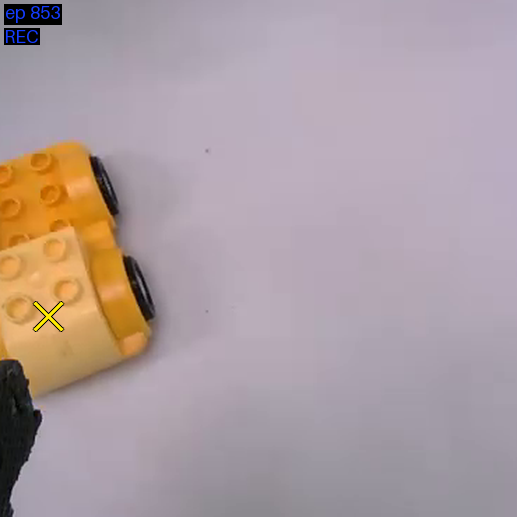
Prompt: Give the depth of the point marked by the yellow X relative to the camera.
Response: Roughly 185mm.

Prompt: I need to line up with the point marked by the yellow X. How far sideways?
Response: Looks like 84mm left.

